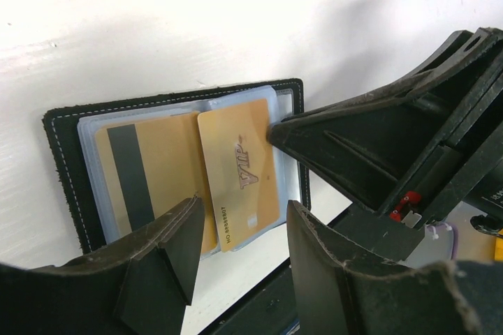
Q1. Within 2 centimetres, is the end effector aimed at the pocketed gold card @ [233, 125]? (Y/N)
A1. Y

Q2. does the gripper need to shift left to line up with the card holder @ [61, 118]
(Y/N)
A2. Y

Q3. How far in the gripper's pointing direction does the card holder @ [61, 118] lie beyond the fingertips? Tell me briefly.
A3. The card holder @ [61, 118]: 1.6 centimetres.

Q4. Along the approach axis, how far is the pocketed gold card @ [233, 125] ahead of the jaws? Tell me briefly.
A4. 5.3 centimetres forward.

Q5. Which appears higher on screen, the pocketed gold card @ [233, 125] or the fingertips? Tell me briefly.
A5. In the picture, the pocketed gold card @ [233, 125] appears higher than the fingertips.

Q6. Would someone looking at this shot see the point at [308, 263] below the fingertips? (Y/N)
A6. Y.

